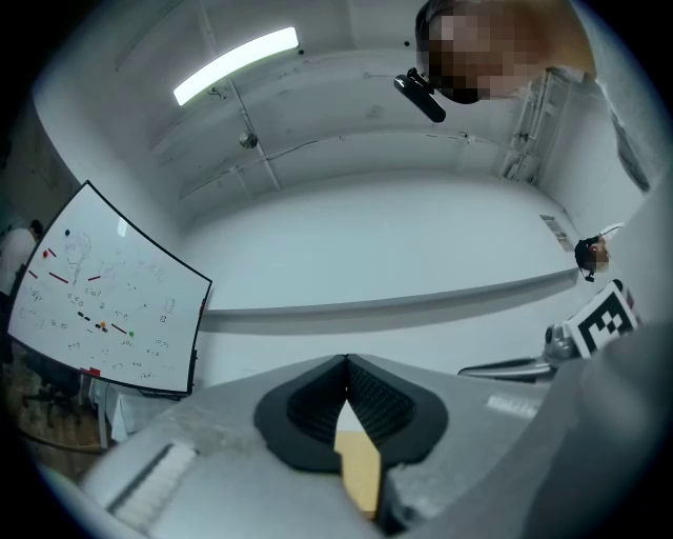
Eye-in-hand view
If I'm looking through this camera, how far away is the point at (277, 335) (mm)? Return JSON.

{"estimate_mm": 1014}

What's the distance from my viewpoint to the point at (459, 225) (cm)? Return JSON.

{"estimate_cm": 103}

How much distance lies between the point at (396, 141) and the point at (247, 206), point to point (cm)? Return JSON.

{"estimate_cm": 184}

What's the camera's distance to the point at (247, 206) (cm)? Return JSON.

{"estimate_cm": 168}

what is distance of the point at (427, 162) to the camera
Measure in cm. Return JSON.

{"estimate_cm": 147}

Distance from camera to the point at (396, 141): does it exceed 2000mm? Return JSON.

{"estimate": false}

